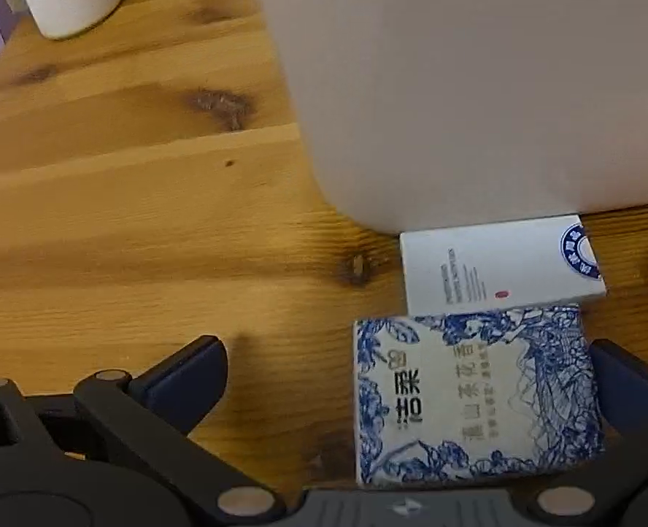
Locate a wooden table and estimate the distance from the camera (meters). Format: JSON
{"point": [114, 189], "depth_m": 0.223}
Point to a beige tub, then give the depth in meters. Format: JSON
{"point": [552, 27], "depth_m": 0.099}
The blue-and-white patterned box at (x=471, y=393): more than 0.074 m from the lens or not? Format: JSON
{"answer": true}
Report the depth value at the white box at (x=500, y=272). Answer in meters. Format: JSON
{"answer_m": 0.156}
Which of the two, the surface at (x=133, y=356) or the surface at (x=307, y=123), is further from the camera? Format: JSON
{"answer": "surface at (x=133, y=356)"}
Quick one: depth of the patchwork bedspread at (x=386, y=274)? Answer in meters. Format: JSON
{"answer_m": null}
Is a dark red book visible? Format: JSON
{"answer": false}
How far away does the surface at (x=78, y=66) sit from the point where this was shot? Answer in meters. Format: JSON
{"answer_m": 0.288}
